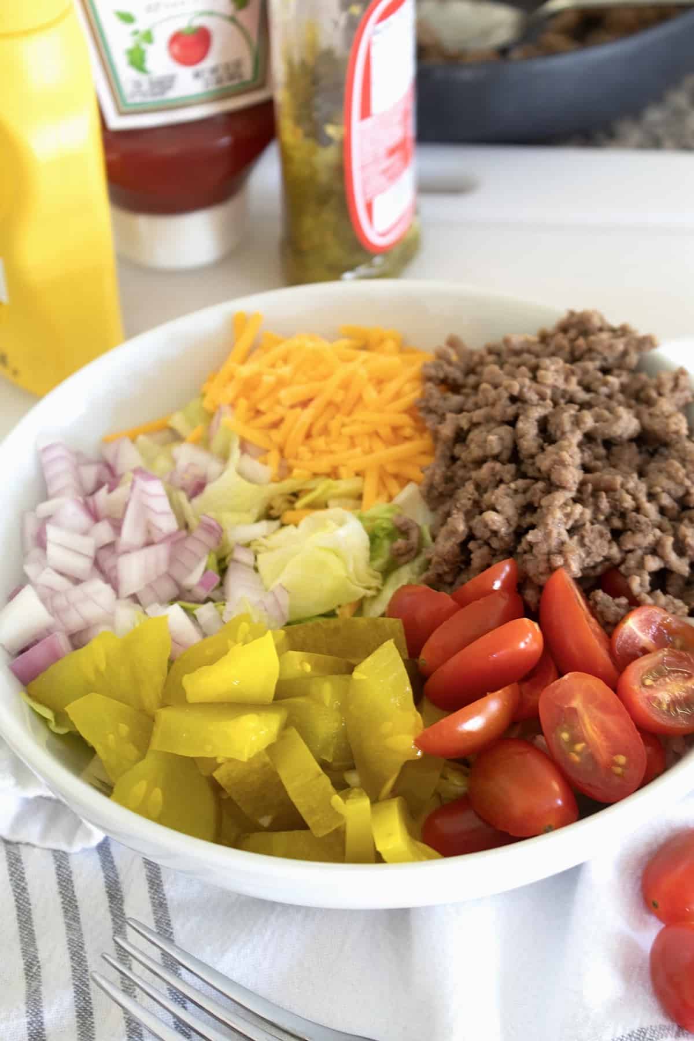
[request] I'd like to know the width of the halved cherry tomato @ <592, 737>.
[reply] 2.0 centimetres
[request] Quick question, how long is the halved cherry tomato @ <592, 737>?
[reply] 3.0 centimetres
